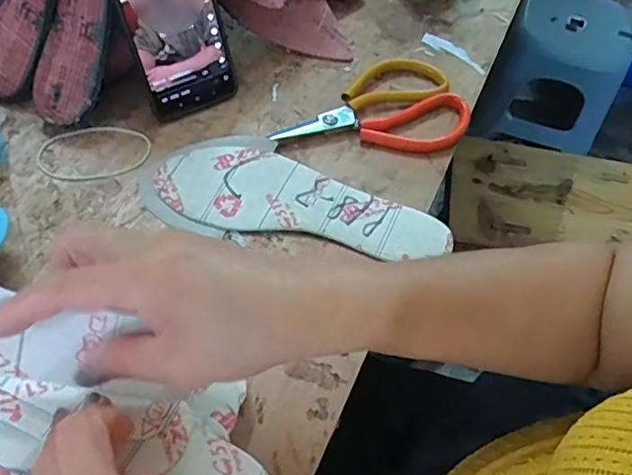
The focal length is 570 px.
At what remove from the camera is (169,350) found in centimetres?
25.0

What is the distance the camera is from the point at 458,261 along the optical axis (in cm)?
32.2

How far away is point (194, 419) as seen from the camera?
12.42 inches

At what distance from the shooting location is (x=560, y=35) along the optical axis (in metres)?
1.238

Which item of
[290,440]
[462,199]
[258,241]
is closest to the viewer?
[290,440]

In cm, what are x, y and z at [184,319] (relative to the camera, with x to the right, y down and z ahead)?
(-5.6, 3.5, 24.5)

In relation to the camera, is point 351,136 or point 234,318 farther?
point 351,136

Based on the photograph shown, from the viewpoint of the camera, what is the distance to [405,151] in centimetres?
48.3

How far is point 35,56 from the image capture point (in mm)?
458

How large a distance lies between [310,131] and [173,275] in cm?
26.8

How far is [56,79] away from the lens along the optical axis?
45.2cm

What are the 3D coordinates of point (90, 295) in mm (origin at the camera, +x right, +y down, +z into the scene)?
(-96, 25, 243)

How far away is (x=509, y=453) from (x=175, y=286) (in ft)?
0.810

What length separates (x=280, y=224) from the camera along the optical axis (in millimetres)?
429

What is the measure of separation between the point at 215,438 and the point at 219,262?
0.364 ft

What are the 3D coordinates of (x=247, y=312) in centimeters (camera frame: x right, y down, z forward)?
(-3.0, 3.3, 25.4)

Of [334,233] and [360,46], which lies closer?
[334,233]

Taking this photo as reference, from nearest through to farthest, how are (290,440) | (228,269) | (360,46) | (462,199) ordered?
1. (228,269)
2. (290,440)
3. (360,46)
4. (462,199)

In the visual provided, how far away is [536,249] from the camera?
1.181 ft

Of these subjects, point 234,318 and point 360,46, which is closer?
point 234,318

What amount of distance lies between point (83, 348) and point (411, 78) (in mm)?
381

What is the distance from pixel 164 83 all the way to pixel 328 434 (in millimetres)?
302

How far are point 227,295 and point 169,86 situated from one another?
27.9 centimetres
